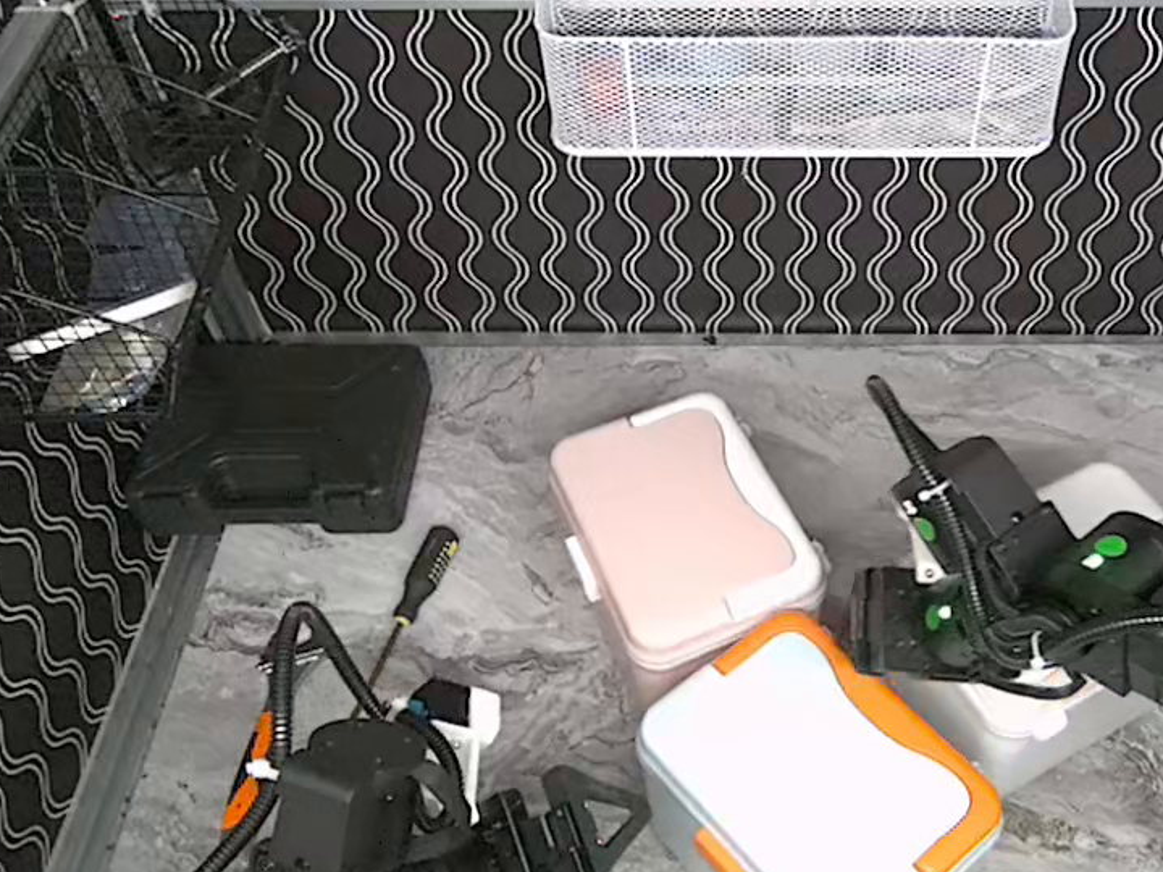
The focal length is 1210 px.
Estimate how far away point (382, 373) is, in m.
1.129
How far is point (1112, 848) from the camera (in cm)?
90.4
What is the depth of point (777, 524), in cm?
90.2
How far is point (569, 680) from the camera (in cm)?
99.3
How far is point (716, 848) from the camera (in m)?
0.758
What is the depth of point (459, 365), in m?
1.218
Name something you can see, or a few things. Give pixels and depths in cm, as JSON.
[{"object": "black plastic tool case", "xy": [340, 430], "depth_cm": 109.3}]
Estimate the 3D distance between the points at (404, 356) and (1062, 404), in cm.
63.9
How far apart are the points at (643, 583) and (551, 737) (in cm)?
17.6
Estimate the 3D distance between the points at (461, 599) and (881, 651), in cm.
44.9
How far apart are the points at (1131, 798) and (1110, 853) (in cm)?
5.1
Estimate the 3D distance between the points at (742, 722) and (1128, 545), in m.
0.309
